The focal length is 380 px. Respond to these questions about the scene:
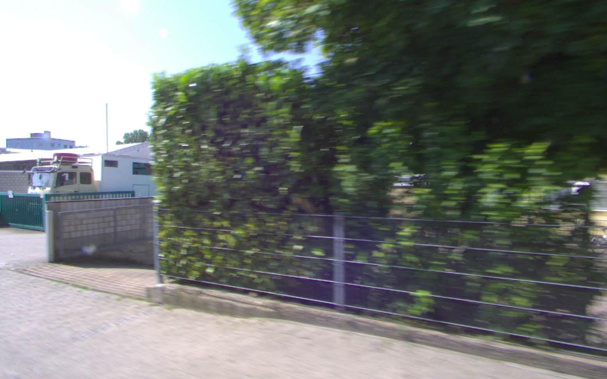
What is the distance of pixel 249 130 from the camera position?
13.0 feet

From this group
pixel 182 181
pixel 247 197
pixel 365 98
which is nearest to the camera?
pixel 365 98

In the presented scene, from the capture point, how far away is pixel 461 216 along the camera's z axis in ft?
10.5

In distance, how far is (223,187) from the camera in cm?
413

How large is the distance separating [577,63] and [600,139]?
0.68 m

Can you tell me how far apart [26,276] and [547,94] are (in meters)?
7.62

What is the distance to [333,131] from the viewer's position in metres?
4.26

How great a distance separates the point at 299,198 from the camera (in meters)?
3.91

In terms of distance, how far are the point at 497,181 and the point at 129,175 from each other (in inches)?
740

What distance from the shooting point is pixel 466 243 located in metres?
3.18

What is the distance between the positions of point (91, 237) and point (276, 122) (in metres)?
6.52

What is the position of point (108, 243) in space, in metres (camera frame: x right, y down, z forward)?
(-4.50, 1.20, 8.61)

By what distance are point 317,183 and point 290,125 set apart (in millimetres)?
632

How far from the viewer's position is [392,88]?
335cm

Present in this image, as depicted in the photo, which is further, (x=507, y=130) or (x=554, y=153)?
(x=507, y=130)

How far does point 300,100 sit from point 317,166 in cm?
66

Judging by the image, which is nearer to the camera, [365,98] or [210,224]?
[365,98]

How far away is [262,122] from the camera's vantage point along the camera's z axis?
387 cm

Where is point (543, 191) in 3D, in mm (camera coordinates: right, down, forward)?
(1722, 18, 2861)

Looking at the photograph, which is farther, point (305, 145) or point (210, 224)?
point (210, 224)

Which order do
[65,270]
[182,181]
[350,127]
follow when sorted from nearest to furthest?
[350,127] < [182,181] < [65,270]

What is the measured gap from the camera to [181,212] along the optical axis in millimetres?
4565

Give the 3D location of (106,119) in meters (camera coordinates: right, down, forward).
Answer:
(-12.56, -4.29, 23.82)
